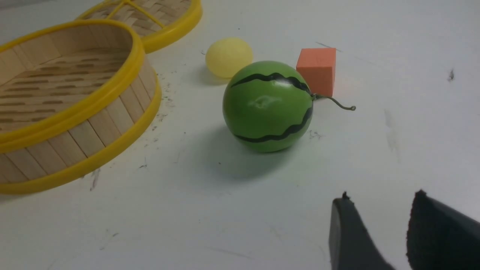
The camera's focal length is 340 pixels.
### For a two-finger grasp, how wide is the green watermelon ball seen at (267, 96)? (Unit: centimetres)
7 centimetres

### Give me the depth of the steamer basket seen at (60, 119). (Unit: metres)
0.29 metres

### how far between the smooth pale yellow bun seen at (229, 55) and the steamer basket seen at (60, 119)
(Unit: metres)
0.18 metres

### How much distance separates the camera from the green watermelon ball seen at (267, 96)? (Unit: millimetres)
255 millimetres

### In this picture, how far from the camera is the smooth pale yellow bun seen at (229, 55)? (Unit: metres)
0.38 metres

